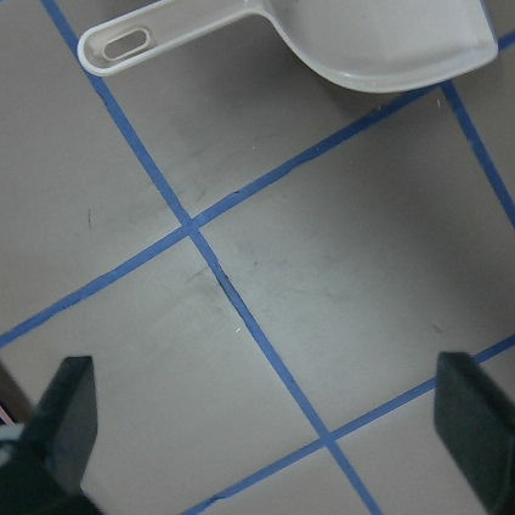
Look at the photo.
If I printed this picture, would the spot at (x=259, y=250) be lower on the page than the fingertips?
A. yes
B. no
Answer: B. no
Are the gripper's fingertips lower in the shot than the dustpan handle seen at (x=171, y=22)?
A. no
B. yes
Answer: B. yes
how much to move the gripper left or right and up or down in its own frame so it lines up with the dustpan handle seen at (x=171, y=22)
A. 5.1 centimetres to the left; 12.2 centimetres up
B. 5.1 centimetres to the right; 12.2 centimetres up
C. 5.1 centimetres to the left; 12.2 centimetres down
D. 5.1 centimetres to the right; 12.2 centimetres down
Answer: A. 5.1 centimetres to the left; 12.2 centimetres up
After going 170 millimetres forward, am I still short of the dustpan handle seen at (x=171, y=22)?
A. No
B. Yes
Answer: B. Yes
